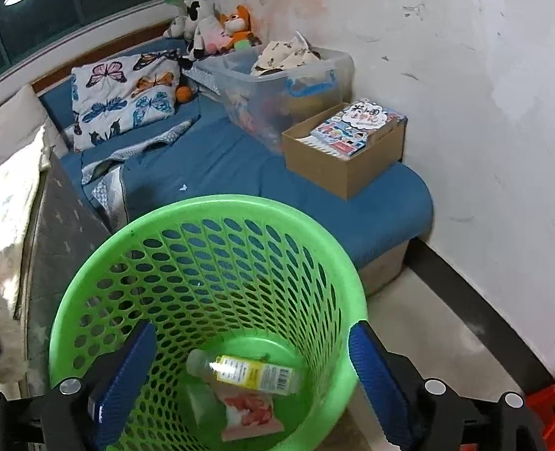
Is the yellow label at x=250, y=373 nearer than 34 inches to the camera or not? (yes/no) yes
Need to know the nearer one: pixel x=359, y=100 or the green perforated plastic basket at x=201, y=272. green perforated plastic basket at x=201, y=272
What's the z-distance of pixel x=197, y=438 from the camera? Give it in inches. 12.3
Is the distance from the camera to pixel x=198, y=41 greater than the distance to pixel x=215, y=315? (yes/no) yes
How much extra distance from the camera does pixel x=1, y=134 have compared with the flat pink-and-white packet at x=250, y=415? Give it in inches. 27.6
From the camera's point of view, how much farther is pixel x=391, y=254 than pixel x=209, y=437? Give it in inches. 18.5
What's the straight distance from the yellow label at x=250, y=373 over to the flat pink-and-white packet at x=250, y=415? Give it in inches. 2.2
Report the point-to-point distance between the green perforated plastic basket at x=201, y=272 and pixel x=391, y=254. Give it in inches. 23.4
